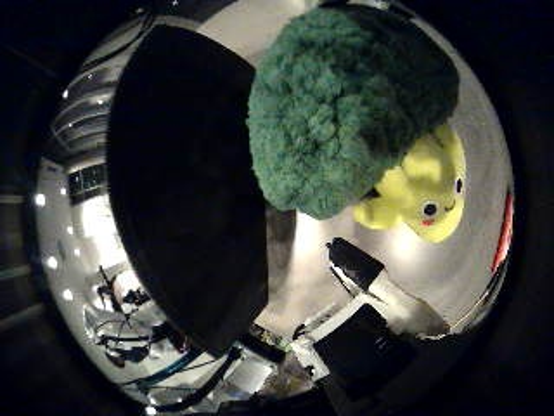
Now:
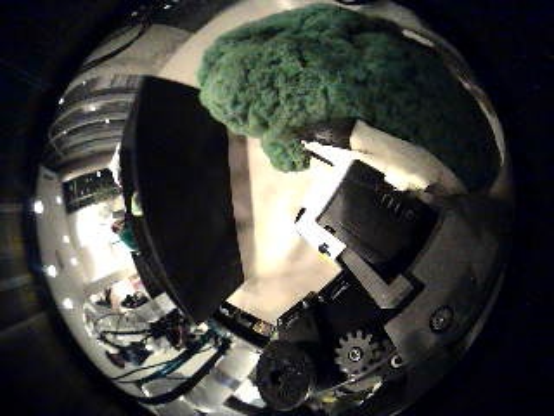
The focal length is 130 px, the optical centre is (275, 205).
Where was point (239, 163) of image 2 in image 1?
hidden
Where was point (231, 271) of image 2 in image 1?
[255, 298]
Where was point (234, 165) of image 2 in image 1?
hidden
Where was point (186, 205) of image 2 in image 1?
[204, 229]
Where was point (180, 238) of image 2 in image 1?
[198, 281]
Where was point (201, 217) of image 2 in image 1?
[227, 243]
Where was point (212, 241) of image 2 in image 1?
[240, 272]
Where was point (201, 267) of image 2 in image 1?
[226, 307]
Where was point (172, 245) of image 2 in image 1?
[185, 294]
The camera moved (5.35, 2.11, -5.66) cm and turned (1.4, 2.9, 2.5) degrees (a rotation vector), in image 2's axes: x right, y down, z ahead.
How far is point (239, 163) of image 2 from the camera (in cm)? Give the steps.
Same point in image 1: hidden, so can't triangulate
Estimated depth ≈ 19.6 cm
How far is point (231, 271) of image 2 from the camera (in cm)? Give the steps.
Same point in image 1: (255, 298)
Lens distortion: too large to triangulate
Estimated depth ≈ 22.0 cm
